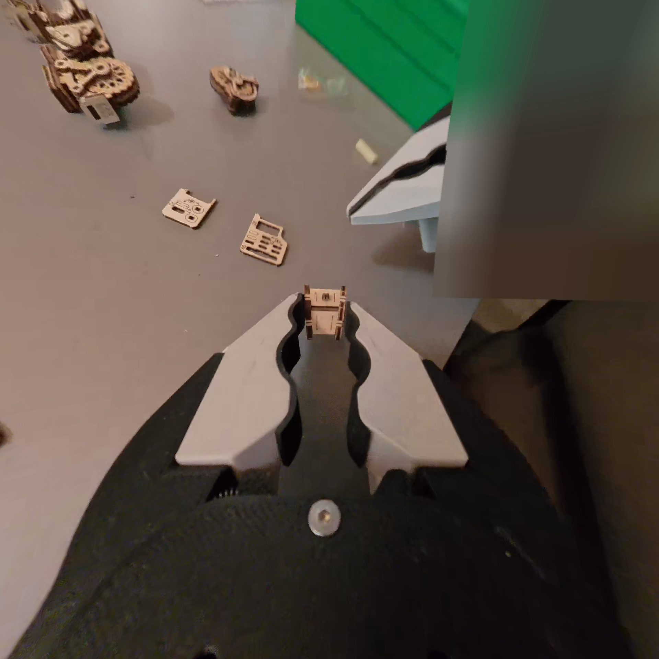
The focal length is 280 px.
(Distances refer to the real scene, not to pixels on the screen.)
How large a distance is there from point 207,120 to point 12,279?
18.3cm

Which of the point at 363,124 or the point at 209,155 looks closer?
the point at 209,155

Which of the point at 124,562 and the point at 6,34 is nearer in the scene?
the point at 124,562

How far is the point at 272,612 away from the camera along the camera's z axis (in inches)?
1.57

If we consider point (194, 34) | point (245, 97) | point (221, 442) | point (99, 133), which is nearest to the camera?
point (221, 442)

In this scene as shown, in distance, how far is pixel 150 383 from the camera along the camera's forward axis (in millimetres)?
134

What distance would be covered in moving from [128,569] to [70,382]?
0.117 m

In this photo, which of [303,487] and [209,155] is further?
[209,155]

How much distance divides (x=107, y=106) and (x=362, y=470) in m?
0.274

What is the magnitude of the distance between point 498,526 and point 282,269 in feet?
0.562

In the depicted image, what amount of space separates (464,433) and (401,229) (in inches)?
8.78

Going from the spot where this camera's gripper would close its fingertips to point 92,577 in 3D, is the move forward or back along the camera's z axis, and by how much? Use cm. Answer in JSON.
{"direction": "back", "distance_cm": 10.7}

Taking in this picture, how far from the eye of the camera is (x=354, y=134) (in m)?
0.296

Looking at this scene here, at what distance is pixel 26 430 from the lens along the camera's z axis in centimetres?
11.2

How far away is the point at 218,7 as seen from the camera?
31.2cm

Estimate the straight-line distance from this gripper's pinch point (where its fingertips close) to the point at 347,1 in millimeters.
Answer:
388

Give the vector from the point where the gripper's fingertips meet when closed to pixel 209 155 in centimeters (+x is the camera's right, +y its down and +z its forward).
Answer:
(-9.2, -11.9, 6.0)

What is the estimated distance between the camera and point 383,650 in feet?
0.122

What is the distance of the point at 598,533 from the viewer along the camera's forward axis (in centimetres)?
12.1

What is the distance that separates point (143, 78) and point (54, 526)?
0.997ft

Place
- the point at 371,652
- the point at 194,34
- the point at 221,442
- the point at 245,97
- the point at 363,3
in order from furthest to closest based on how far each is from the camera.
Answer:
the point at 363,3, the point at 194,34, the point at 245,97, the point at 221,442, the point at 371,652

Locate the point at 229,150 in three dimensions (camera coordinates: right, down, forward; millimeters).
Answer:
(-80, -143, 222)

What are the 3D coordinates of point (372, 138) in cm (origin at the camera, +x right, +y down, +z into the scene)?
(4.8, -21.2, 30.6)

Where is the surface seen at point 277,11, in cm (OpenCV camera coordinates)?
(-6.7, -41.4, 36.0)

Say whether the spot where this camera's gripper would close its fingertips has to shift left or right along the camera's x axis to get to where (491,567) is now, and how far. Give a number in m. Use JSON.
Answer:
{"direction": "right", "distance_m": 0.026}

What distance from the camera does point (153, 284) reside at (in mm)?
156

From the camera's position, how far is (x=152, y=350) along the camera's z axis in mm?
141
